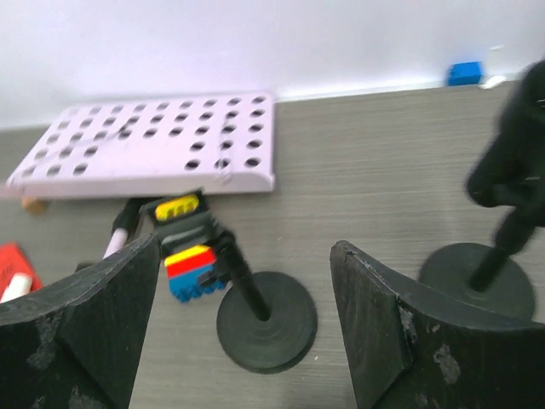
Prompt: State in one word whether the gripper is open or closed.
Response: Open

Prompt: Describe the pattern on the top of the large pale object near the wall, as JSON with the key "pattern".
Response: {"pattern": "rows of holes"}

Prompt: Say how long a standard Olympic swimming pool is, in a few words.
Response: 50 metres long

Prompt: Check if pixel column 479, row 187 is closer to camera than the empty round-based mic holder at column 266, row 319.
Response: Yep.

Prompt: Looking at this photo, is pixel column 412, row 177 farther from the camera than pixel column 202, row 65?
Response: Nope.

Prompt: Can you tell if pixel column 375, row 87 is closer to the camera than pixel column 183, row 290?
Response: Nope.

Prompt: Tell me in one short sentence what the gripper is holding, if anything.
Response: The gripper isn't holding anything.

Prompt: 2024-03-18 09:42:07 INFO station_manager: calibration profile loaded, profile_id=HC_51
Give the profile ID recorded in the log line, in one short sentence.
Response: The profile ID is HC_51.

